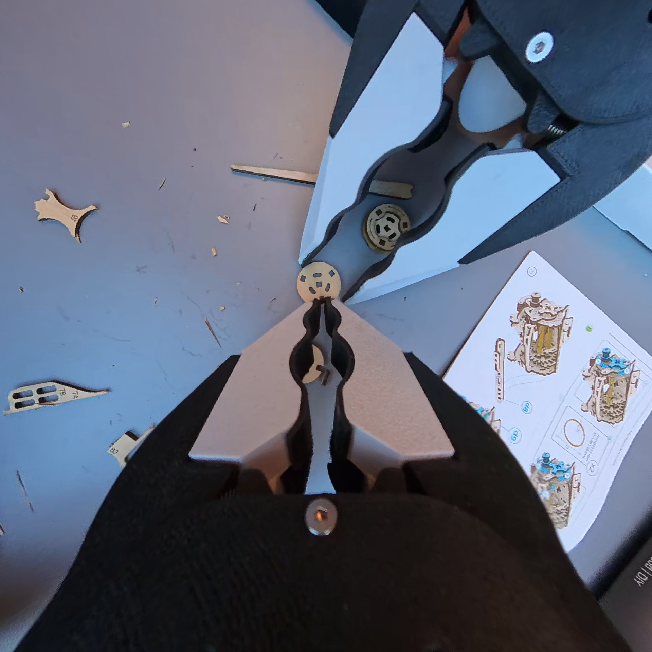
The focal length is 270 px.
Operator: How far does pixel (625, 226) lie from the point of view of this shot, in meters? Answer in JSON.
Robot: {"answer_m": 0.178}
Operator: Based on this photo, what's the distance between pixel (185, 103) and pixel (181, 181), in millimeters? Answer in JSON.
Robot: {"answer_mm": 42}
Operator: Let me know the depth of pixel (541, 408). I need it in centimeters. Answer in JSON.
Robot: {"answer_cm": 17.8}
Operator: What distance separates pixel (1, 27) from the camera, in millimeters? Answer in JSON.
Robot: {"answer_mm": 137}
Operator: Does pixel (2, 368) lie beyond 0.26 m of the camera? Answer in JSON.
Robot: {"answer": false}
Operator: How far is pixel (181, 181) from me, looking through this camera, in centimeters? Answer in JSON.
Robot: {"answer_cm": 15.0}
